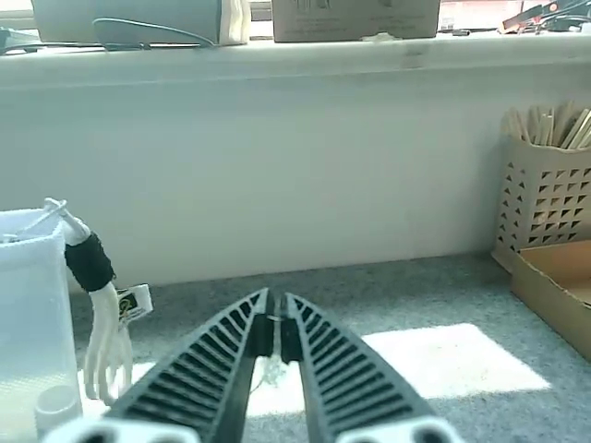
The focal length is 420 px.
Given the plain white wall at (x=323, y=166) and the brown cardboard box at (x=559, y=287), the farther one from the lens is the plain white wall.
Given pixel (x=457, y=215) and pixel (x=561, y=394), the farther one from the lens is pixel (x=457, y=215).
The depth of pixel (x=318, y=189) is 50.4cm.
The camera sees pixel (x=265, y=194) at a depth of 49.8cm.
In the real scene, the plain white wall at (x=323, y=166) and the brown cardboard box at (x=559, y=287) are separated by 27.3cm, point to point.
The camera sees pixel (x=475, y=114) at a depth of 48.7cm.
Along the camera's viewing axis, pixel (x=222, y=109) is 44.8cm out.
